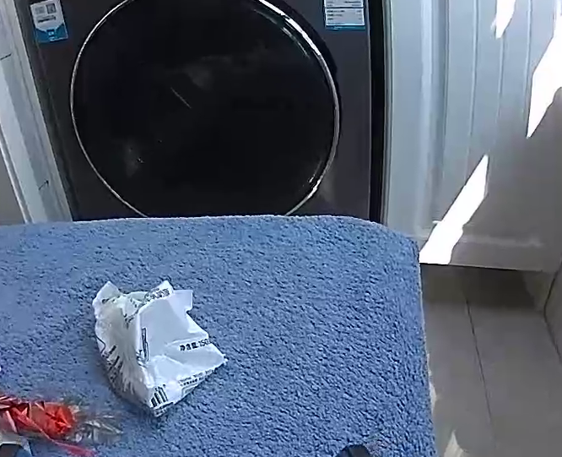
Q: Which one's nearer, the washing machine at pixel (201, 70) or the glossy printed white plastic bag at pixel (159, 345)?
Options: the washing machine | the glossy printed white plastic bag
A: the glossy printed white plastic bag
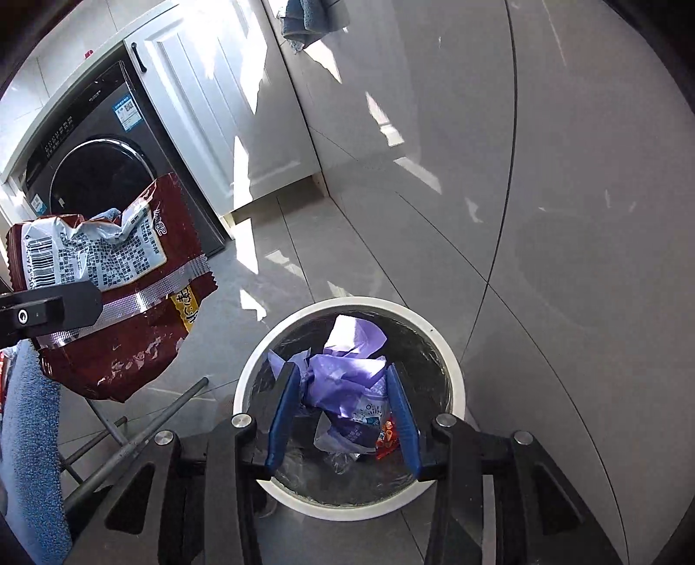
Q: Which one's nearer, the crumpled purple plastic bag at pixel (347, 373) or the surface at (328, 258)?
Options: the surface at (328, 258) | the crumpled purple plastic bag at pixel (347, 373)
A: the crumpled purple plastic bag at pixel (347, 373)
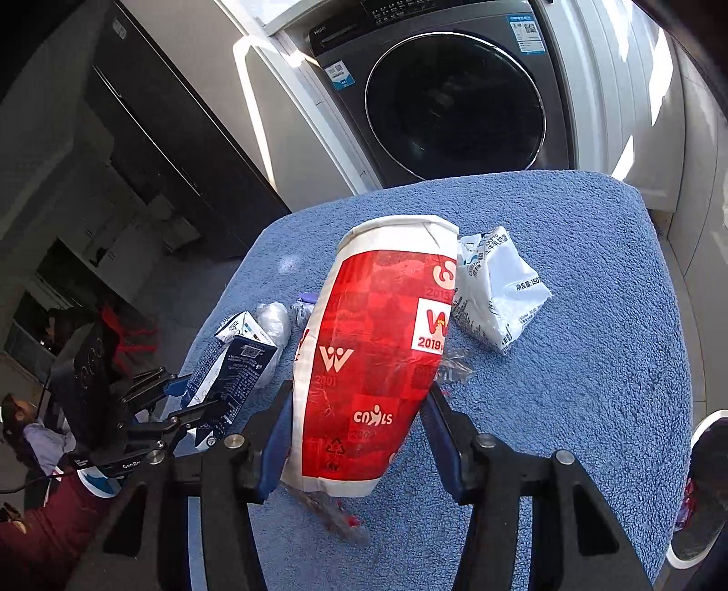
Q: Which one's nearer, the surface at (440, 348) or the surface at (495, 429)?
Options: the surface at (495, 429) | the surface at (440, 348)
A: the surface at (440, 348)
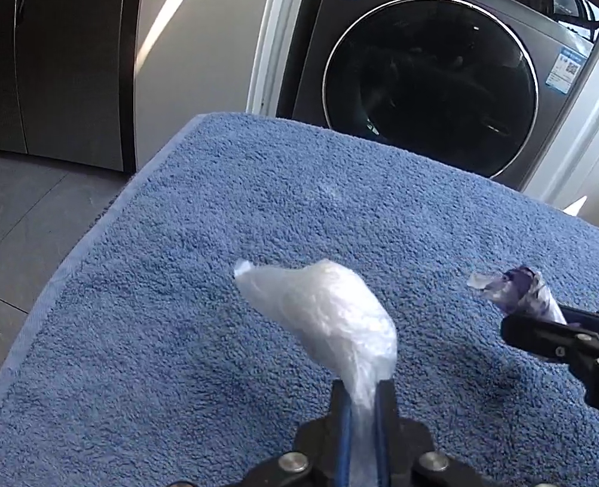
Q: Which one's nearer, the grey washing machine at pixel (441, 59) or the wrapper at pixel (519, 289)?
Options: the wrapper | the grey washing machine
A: the wrapper
